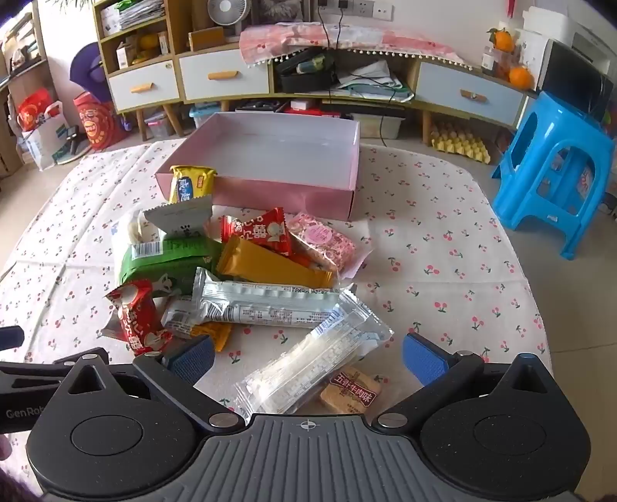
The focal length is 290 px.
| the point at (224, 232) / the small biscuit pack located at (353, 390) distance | 8 in |
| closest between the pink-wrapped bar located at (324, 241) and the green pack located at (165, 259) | the green pack |
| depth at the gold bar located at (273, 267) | 10 in |
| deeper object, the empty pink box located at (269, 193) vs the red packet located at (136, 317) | the empty pink box |
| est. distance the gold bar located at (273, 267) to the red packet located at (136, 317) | 5 in |
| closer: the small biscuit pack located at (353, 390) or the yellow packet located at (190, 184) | the small biscuit pack |
